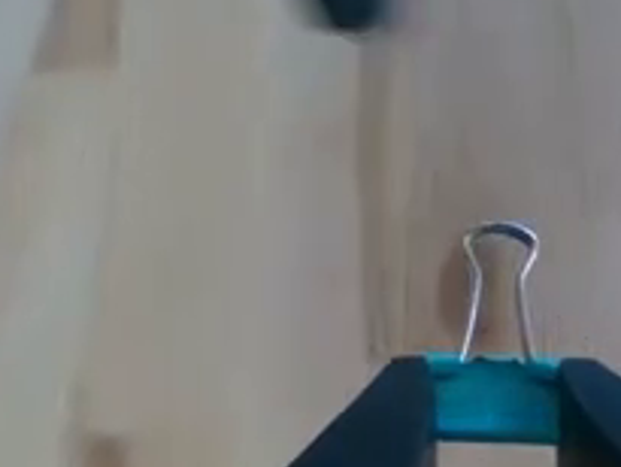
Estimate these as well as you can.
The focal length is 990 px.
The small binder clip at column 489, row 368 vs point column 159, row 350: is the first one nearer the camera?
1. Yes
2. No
1.
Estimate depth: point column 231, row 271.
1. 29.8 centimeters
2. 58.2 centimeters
1.
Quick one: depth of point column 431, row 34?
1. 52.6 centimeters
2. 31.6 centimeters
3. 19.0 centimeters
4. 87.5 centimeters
2.
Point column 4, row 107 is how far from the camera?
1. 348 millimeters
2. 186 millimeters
1.
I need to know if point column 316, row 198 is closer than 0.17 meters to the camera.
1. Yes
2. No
2.
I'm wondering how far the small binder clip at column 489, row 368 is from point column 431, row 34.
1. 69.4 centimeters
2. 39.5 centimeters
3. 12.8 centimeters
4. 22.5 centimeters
4.
